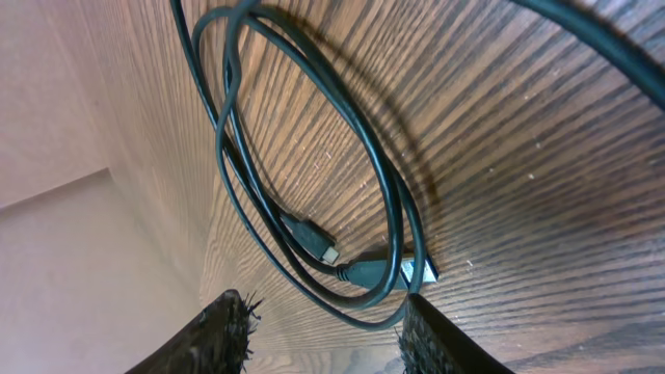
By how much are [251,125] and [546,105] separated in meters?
0.140

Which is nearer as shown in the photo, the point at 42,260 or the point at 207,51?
the point at 207,51

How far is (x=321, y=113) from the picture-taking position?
136mm

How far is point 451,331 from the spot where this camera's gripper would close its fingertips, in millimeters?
37

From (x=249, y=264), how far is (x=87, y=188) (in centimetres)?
73.1

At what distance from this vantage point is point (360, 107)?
120 mm

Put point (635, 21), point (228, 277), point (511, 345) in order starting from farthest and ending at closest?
point (228, 277) → point (511, 345) → point (635, 21)

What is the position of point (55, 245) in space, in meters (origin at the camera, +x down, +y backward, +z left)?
(0.136, -0.755, 0.620)

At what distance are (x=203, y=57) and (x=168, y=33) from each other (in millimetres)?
38

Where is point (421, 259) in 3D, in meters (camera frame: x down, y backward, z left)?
(0.028, -0.127, -0.035)

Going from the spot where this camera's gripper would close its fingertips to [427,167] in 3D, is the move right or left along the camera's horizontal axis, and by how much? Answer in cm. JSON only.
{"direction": "right", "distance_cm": 3.2}

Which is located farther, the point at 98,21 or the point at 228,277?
the point at 228,277

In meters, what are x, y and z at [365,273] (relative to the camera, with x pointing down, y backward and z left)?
(0.041, -0.157, -0.016)

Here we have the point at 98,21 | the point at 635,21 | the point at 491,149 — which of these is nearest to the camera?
the point at 635,21

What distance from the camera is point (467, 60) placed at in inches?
3.38

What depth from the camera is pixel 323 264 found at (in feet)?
0.620

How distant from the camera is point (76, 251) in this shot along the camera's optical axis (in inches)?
30.16

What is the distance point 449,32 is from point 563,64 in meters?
0.027

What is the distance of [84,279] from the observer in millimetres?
750

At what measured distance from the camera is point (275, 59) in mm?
140

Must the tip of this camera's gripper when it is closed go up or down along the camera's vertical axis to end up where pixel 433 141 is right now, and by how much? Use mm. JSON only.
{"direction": "up", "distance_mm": 48}

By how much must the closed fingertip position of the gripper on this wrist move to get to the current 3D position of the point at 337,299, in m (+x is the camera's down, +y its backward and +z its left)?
(0.032, -0.103, -0.005)

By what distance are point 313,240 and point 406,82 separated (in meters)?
0.109

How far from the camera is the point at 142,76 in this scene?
275mm

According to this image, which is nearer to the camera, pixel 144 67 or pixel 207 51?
pixel 207 51

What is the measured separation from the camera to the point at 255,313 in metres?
0.405

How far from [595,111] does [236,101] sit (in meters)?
0.156
